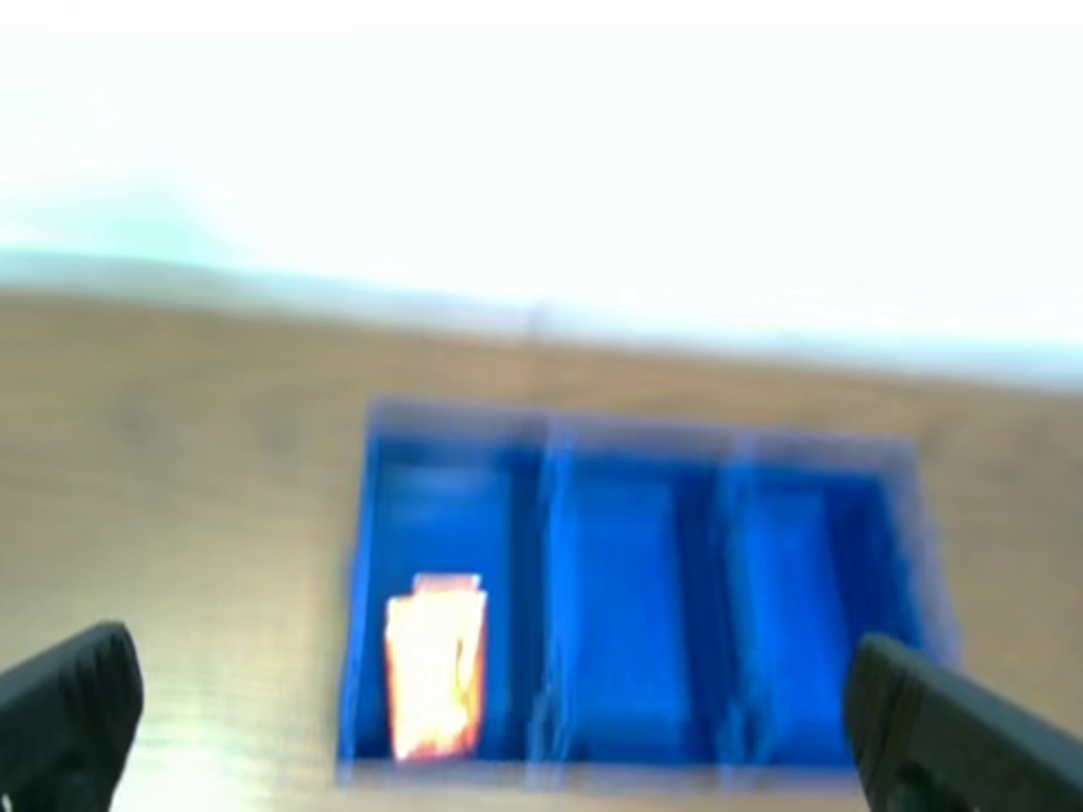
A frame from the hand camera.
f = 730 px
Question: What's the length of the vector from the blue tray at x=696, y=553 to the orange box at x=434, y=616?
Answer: As the crow flies, the blue tray at x=696, y=553 to the orange box at x=434, y=616 is 15.0cm.

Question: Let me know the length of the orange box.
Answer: Measured end to end, the orange box is approximately 9.9cm.

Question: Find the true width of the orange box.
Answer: The physical width of the orange box comes out to 4.9cm.

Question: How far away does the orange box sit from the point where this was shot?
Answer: The camera's distance to the orange box comes out to 37.2cm.

